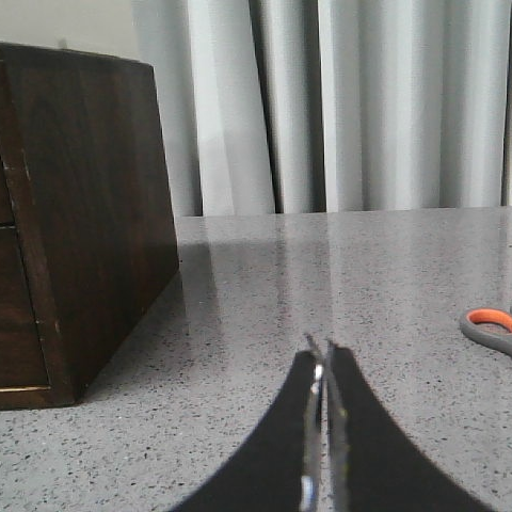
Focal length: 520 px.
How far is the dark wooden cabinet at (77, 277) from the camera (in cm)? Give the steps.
True span: about 21.9 cm
Opposite edges: (77, 51), (77, 401)
Apparent span = 401 - 51 = 350 px
Distance = focal length * true span / apparent span = 520 * 21.9 / 350 = 32.5 cm
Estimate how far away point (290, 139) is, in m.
0.740
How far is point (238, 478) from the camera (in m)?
0.069
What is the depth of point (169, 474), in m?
0.258
